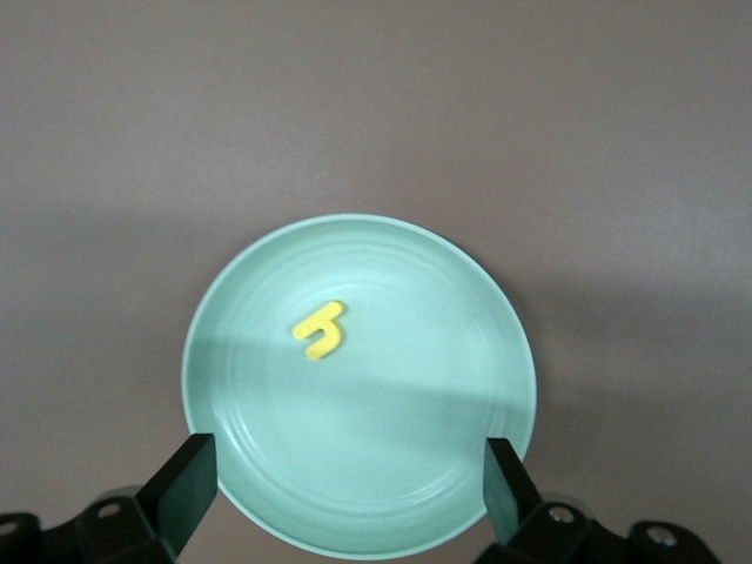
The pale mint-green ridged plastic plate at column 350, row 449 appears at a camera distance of 0.281 meters.
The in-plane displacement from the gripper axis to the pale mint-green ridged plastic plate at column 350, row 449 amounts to 0.008 meters to the left and 0.048 meters down.
